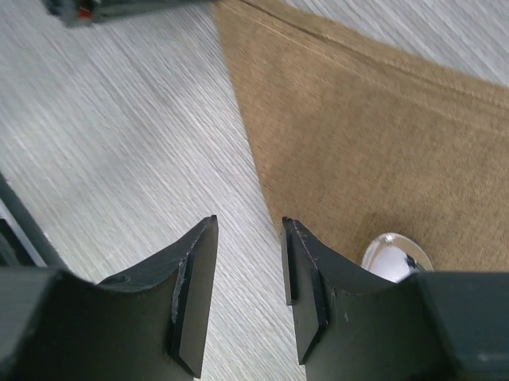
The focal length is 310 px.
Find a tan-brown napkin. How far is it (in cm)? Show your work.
Pixel: (375, 140)
Endpoints: (361, 36), (361, 255)
Apparent span = 255 - 36 = 219 px
Physical span ≈ 14.0 cm
Distance from the camera = focal length · physical span / apparent span = 310 · 14.0 / 219 = 19.8 cm
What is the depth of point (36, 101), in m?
0.26
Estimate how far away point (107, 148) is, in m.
0.25
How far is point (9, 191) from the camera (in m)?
0.28
